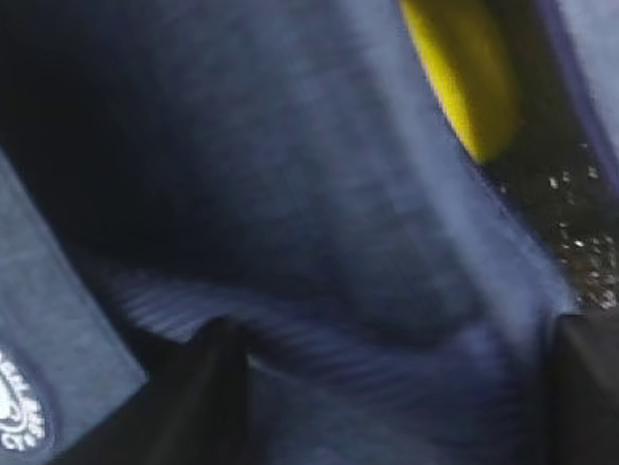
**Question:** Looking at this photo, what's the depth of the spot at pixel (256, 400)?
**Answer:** Roughly 123 mm

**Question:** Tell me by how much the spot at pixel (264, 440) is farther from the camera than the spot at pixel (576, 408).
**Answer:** Roughly 24 mm

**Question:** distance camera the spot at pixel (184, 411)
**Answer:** Roughly 92 mm

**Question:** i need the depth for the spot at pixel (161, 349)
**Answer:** Roughly 123 mm

